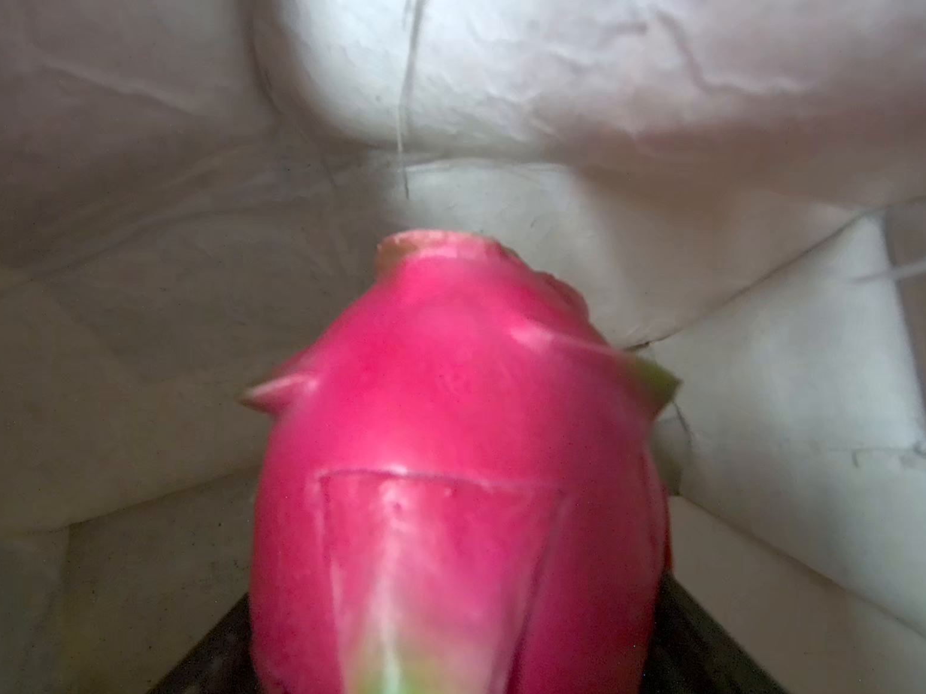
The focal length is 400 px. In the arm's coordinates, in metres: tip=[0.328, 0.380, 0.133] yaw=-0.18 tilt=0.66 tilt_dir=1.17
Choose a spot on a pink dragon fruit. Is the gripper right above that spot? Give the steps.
Pink dragon fruit: at (457, 384)
Where the gripper would land: (452, 578)
Offset right in the image ≈ -0.006 m
Offset up in the image ≈ 0.040 m
Image right, in the arm's axes = (cos(yaw), sin(yaw)) = (cos(-0.18), sin(-0.18)) = (0.984, -0.179)
Image up, in the arm's axes = (-sin(yaw), cos(yaw)) = (0.179, 0.984)
Move = offset right × image right + offset up × image up = -0.006 × (0.984, -0.179) + 0.040 × (0.179, 0.984) = (0.001, 0.040) m
Target = tip + move = (0.328, 0.380) + (0.001, 0.040) = (0.329, 0.420) m
Distance to move = √(0.001² + 0.040²) = 0.040 m
Lined up (within 0.02 m)? 0.040 ≥ 0.02, so no
